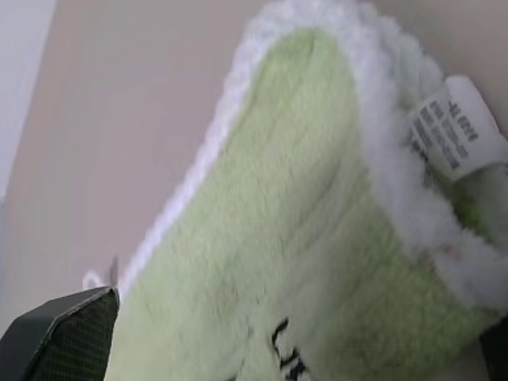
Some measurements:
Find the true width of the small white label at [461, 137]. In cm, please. The small white label at [461, 137]: about 1.4 cm.
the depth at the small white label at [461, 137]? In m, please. Around 0.084 m.
